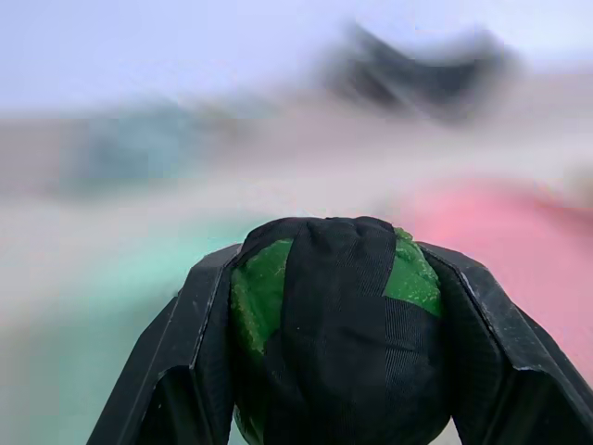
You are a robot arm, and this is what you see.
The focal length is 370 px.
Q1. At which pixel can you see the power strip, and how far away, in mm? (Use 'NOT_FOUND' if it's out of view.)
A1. NOT_FOUND

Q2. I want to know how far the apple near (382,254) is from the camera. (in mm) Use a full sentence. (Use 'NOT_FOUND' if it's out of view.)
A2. NOT_FOUND

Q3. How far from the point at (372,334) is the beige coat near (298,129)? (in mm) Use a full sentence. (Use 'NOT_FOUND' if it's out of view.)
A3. NOT_FOUND

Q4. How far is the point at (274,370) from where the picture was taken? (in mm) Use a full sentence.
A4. The camera sees the point at (274,370) at a depth of 65 mm.

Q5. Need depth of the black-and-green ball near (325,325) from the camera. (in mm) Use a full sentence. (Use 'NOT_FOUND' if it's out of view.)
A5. The camera sees the black-and-green ball near (325,325) at a depth of 65 mm.

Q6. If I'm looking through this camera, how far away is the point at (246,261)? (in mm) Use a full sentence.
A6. The distance between the lens and the point at (246,261) is 80 mm.

